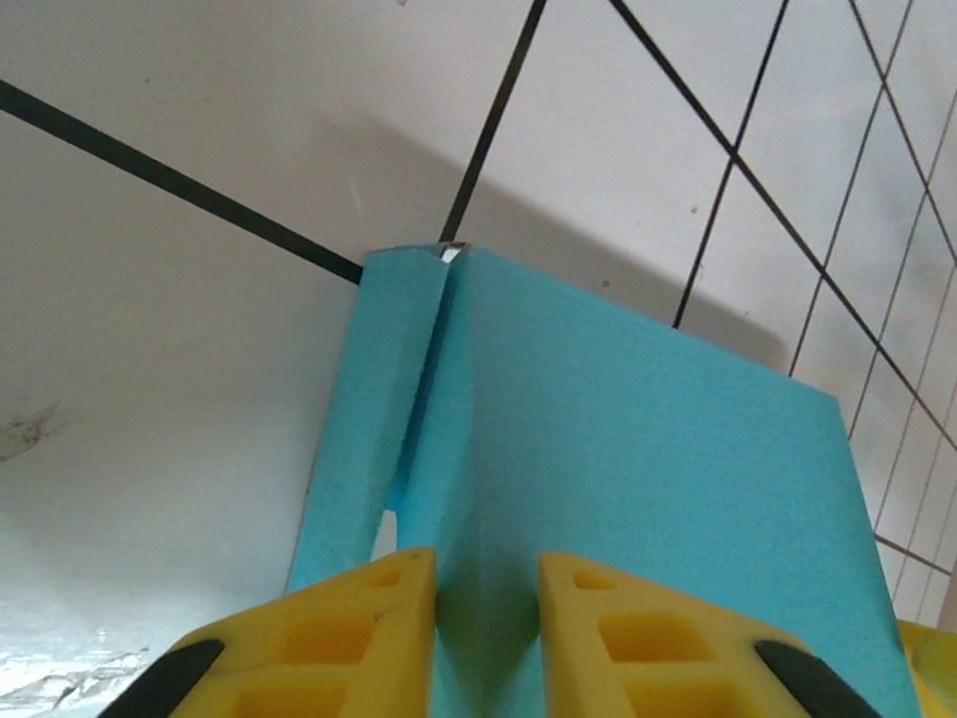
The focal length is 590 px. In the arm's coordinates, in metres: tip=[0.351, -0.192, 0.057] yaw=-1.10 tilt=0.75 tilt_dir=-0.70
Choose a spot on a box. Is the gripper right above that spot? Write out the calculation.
Box: at (642, 449)
Going straight down, the gripper lands at: (484, 577)
Error right in the picture ≈ 0.059 m
Error up in the picture ≈ 0.005 m
Picture right, in the arm's axes = (cos(yaw), sin(yaw)) = (cos(-1.10), sin(-1.10)) = (0.454, -0.891)
Picture up, in the arm's axes = (-sin(yaw), cos(yaw)) = (0.891, 0.454)
Move = error right × picture right + error up × picture up = 0.059 × (0.454, -0.891) + 0.005 × (0.891, 0.454) = (0.031, -0.050) m
New position = tip + move = (0.351, -0.192) + (0.031, -0.050) = (0.382, -0.242) m
Length of the move = √(0.031² + (-0.050)²) = 0.059 m
Lined up (within 0.02 m)? 0.059 ≥ 0.02, so no
